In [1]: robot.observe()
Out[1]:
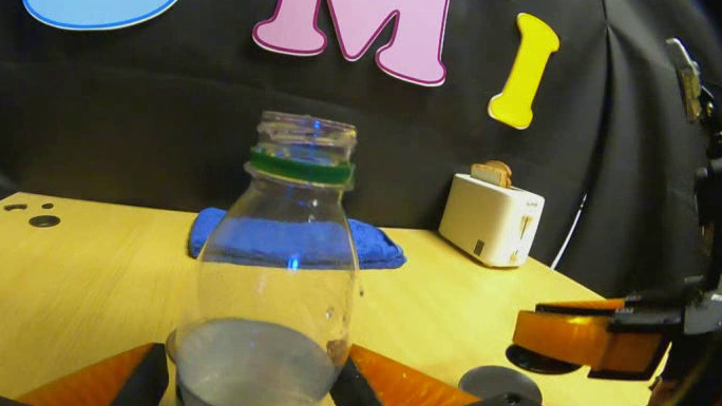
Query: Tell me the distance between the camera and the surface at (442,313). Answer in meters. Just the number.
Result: 0.426
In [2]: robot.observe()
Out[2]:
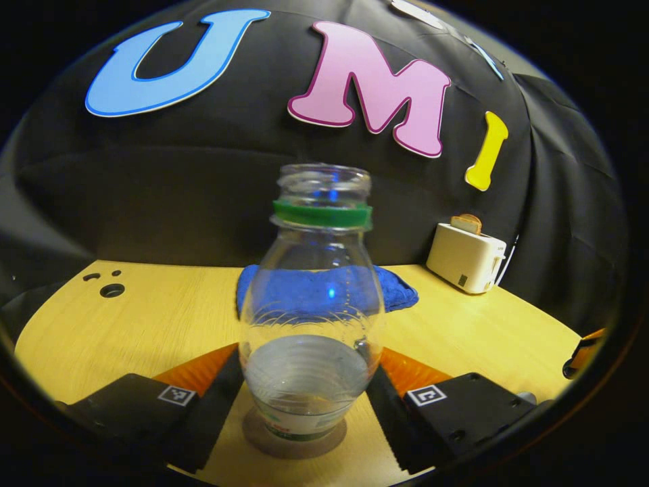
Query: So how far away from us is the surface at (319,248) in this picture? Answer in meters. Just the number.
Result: 0.084
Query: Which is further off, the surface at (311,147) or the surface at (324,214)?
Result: surface at (311,147)
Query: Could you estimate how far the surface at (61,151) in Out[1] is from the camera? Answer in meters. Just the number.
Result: 0.377
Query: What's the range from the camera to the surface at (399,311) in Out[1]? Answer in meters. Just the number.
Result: 0.409
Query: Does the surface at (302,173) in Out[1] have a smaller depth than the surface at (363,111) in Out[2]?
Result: Yes.
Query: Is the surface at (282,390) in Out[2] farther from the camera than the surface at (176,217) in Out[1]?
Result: No.
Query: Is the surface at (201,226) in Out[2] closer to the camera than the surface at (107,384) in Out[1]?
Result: No.
